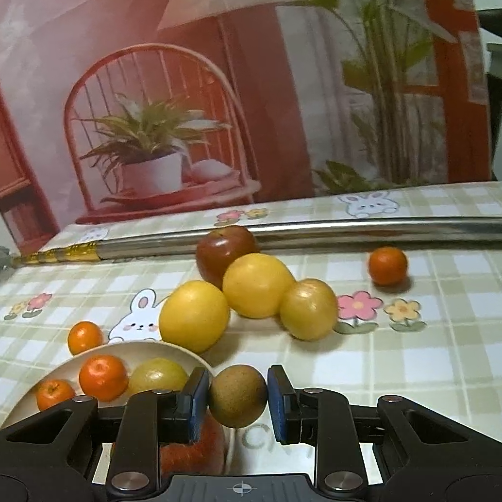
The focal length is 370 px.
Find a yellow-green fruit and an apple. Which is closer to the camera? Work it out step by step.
Yellow-green fruit: pixel (239, 392), depth: about 13.0 cm
Apple: pixel (220, 247), depth: about 33.8 cm
Comparison: 13.0 < 33.8
Answer: yellow-green fruit
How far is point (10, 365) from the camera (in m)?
0.347
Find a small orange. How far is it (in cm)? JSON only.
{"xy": [388, 262], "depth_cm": 29.8}
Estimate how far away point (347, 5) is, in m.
0.476
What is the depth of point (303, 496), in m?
0.055
